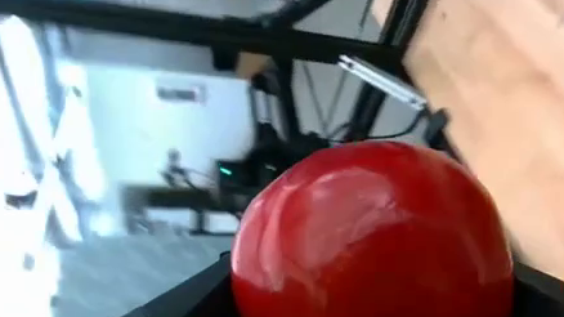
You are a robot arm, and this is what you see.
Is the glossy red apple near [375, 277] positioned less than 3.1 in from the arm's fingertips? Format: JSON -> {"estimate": true}
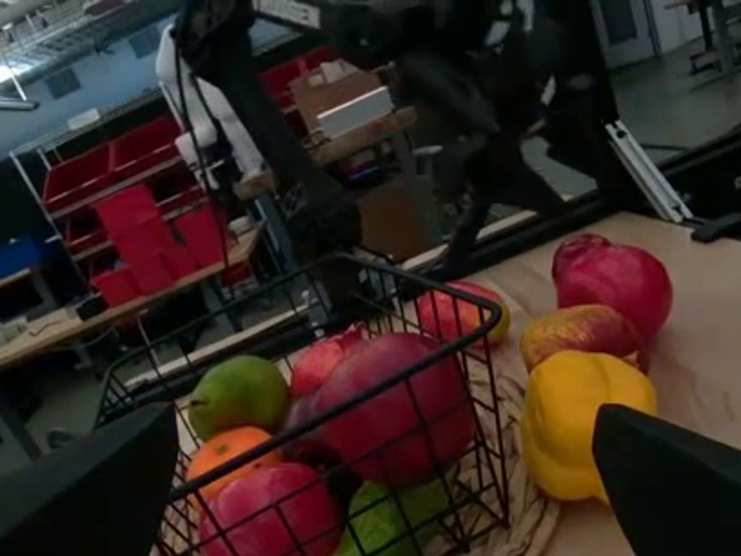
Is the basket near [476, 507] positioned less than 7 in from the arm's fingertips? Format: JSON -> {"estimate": false}
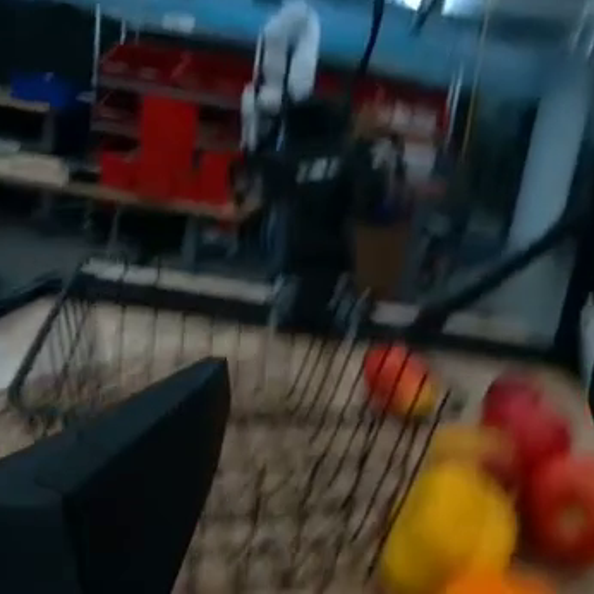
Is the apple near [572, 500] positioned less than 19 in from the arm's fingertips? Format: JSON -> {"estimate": true}
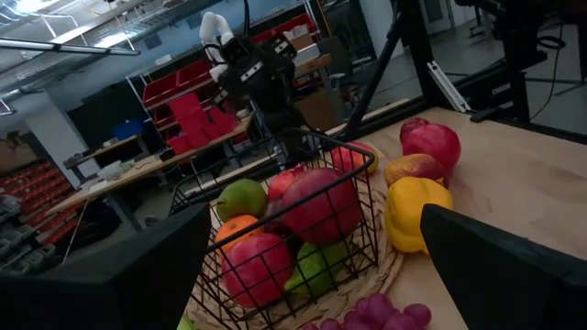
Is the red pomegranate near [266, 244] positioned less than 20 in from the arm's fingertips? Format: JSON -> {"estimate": true}
